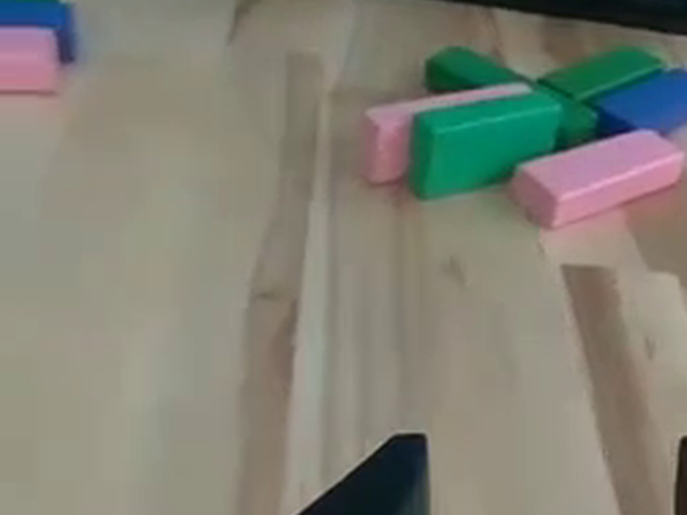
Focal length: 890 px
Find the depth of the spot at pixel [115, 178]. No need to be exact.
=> About 13 in
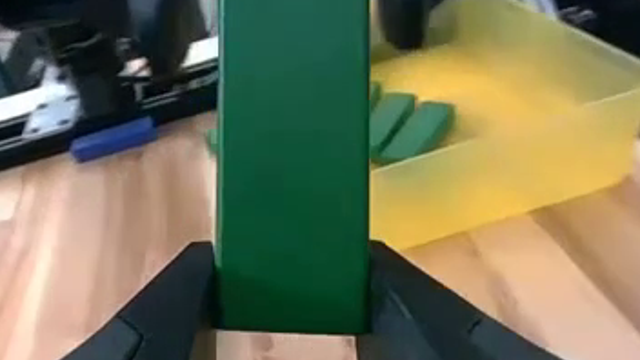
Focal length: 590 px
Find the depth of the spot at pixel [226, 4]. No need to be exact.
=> About 4 in
